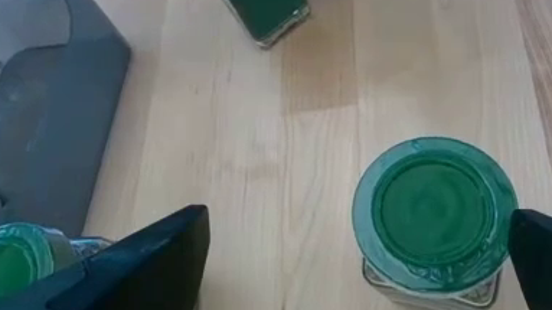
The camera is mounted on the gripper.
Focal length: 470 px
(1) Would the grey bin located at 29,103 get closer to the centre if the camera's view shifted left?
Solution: Yes.
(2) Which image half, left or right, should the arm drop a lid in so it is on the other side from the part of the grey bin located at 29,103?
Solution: Right.
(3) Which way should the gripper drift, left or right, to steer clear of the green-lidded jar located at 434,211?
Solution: Left.
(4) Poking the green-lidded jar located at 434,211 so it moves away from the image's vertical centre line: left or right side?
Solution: Left.
